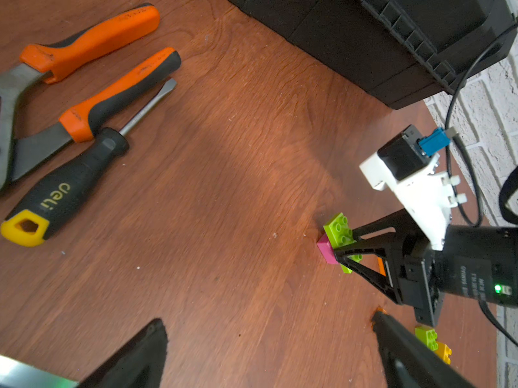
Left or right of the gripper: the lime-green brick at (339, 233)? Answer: right
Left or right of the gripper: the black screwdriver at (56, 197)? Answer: left
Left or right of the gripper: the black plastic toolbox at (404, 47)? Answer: right
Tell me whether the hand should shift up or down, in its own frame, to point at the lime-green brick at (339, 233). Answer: down
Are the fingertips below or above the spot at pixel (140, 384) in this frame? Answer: above
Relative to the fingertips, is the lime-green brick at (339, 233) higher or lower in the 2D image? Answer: higher
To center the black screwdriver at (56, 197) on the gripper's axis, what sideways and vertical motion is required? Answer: left 5.2 inches / up 1.2 inches
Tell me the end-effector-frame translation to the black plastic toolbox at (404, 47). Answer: right 6.9 inches / up 5.0 inches / forward 11.1 inches
